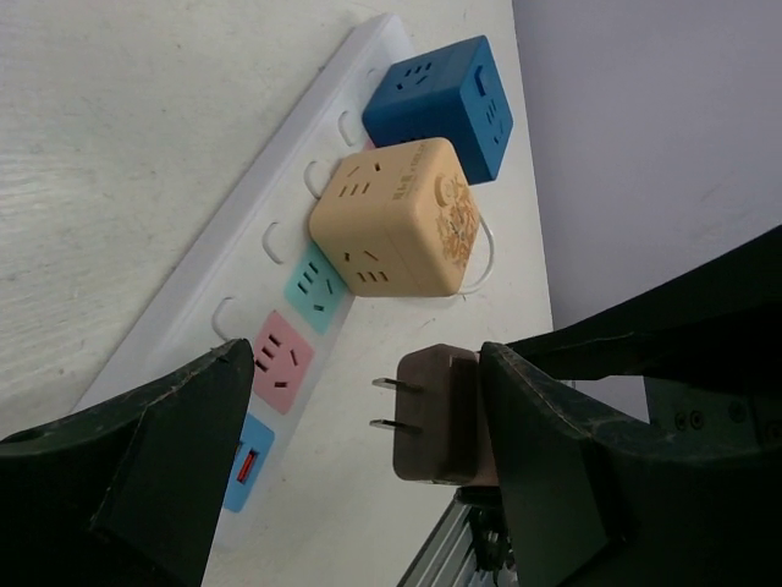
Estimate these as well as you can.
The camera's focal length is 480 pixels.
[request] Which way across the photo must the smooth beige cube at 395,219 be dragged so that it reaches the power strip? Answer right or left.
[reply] left
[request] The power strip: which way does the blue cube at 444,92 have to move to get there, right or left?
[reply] left
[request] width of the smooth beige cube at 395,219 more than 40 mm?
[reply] yes
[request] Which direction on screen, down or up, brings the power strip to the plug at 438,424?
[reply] down
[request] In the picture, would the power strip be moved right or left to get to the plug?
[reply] right
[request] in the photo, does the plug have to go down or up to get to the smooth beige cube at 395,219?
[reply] up
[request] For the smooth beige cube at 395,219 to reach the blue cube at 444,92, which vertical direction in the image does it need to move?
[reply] up
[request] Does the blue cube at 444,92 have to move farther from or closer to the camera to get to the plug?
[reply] closer
